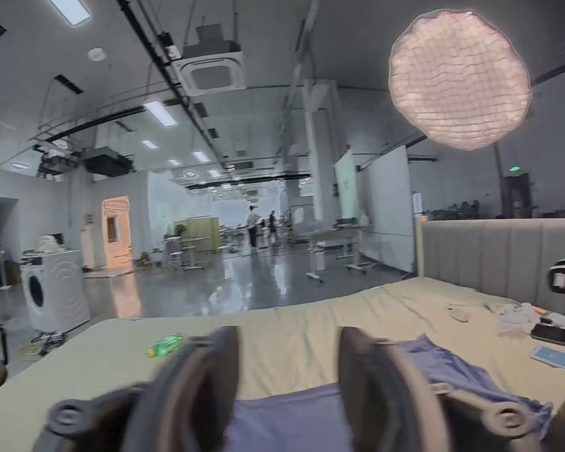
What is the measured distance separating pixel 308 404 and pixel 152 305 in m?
3.25

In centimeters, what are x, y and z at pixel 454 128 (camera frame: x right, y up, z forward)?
(103.4, 59.6, 109.2)

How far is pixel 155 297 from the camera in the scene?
3.32 metres

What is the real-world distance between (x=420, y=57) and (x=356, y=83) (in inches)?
263.82

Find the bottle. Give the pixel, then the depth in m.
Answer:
[167, 342], 0.767 m

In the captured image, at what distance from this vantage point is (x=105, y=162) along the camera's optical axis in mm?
5499

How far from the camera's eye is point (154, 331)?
0.94 meters

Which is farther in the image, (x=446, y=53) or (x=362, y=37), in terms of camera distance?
(x=362, y=37)

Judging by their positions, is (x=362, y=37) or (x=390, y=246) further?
(x=362, y=37)

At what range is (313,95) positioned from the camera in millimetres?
4394

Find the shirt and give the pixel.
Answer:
[277, 436]

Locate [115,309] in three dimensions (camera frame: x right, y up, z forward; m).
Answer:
(-2.420, -1.206, 2.723)

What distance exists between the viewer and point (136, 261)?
243.60 inches

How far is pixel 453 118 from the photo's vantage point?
41.46 inches

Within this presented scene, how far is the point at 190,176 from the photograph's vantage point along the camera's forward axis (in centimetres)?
772.1

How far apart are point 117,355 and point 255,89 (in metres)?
7.34

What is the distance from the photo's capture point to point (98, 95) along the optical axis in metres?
4.51

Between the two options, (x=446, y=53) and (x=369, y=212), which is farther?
(x=369, y=212)

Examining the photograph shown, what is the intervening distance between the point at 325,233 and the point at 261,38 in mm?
4608
